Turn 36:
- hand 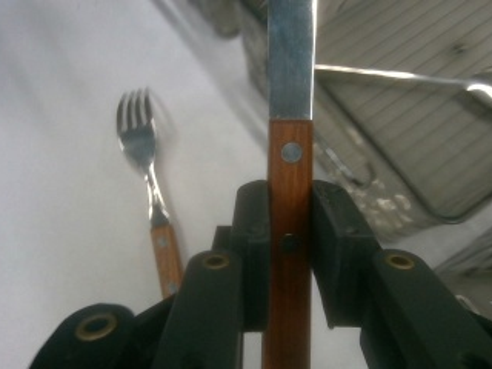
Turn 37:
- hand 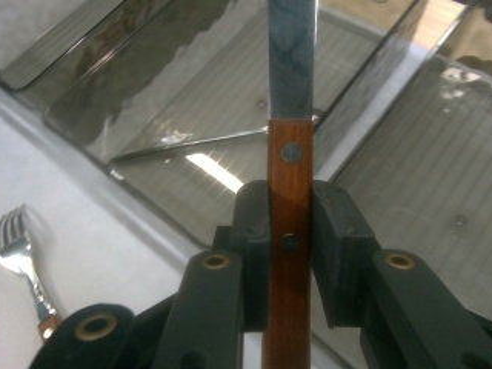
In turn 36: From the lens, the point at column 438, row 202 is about 19.7 cm away.
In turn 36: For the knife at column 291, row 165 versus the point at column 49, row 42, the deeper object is the point at column 49, row 42.
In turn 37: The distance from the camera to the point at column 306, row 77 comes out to 8.7 cm.
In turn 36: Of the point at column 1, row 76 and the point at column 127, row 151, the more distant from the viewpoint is the point at column 1, row 76.
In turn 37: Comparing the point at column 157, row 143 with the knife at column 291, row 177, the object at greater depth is the point at column 157, row 143.
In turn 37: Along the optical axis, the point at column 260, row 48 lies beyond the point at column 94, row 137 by 4.8 cm.
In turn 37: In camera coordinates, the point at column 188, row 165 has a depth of 27.8 cm.
